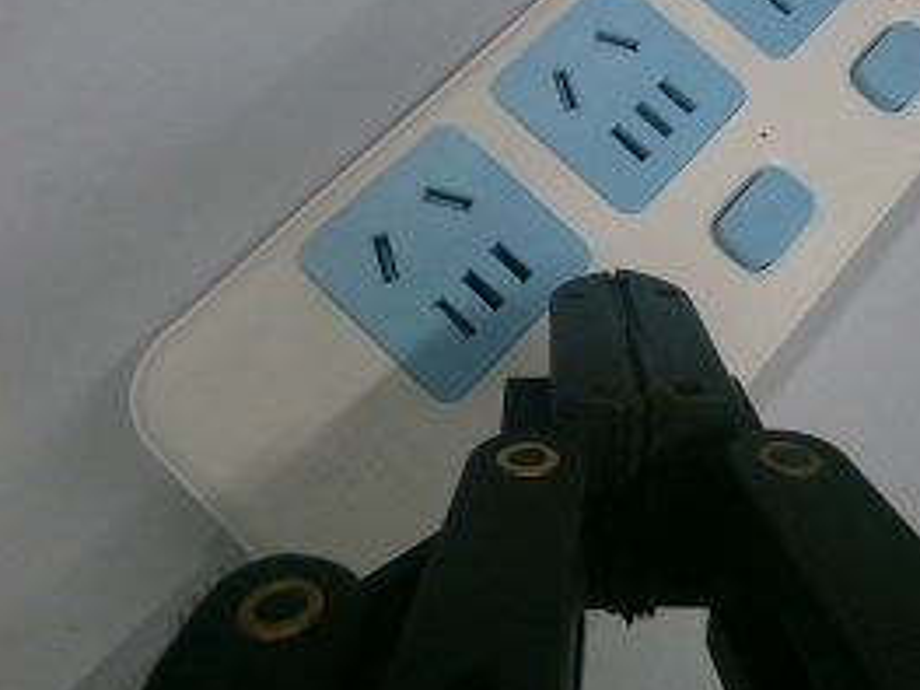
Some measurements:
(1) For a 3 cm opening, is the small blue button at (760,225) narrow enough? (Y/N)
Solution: Y.
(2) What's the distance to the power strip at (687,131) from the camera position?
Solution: Roughly 13.2 cm.
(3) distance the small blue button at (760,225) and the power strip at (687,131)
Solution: Roughly 2.1 cm.
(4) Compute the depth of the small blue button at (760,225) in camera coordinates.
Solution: Roughly 12.8 cm.
